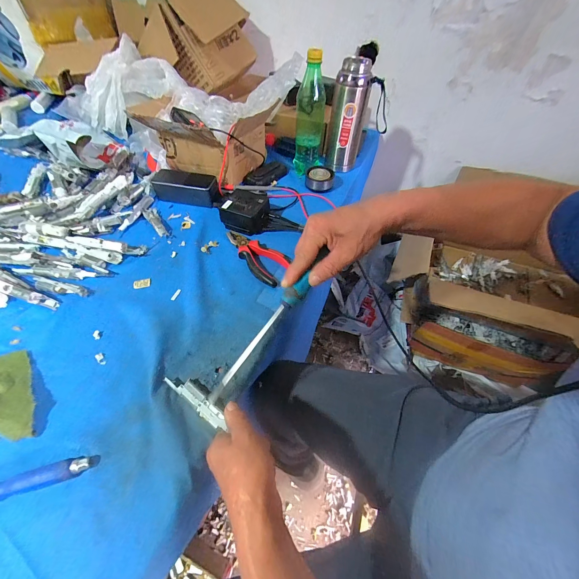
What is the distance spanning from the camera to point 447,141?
0.83 m

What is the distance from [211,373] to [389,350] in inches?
31.63

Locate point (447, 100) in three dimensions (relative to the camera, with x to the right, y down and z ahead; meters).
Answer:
(0.443, -0.531, 0.764)

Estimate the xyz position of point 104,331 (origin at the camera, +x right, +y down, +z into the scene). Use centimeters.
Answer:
(-27.5, 6.2, 40.5)

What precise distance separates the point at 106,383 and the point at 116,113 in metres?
0.69

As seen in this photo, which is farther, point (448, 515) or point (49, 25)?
point (49, 25)

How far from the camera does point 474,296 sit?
27.73 inches

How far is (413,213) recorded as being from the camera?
307 millimetres

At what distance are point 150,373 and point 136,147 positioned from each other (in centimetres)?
58.4

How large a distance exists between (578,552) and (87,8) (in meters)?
1.53

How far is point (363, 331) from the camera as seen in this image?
1084 millimetres

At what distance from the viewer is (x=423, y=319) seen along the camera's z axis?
0.90 meters

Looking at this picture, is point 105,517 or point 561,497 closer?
point 561,497

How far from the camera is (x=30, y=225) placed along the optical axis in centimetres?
48.5

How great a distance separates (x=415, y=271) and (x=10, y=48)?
4.414ft

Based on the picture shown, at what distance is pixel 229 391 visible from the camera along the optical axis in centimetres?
35.1

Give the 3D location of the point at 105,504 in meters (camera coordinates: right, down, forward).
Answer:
(-0.188, 0.220, 0.278)

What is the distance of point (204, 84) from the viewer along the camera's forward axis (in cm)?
71.6

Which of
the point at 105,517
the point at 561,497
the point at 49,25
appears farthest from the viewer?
the point at 49,25

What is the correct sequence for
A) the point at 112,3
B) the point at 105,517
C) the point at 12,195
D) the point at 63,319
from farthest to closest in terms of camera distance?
1. the point at 112,3
2. the point at 12,195
3. the point at 63,319
4. the point at 105,517

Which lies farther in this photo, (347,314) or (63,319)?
(347,314)

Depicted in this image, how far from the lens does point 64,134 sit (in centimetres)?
54.5

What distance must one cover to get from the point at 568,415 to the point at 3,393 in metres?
0.61
